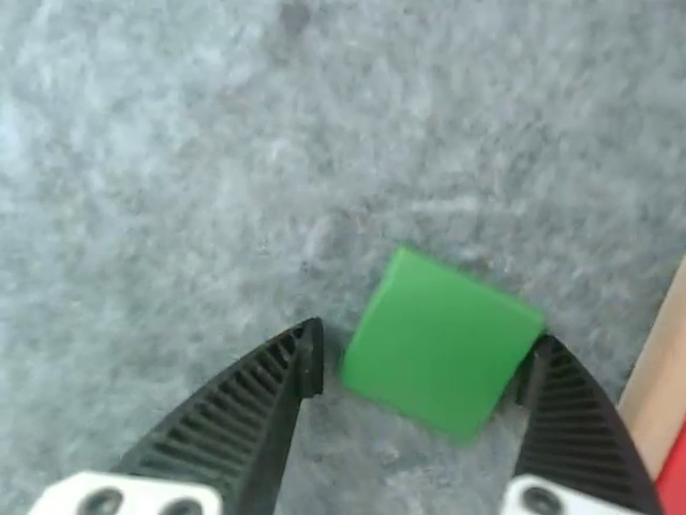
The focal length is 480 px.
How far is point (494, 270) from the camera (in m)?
0.14
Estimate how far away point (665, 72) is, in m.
0.12
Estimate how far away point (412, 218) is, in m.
0.14
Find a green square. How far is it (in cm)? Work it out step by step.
Pixel: (442, 340)
Edge pixels: (366, 312), (508, 380)
Span in the image = √((508 - 366)² + (380 - 312)²) = 157 px
True span ≈ 4.3 cm
Distance from the camera = focal length · true span / span in the image = 480 · 4.3 / 157 = 13.1 cm
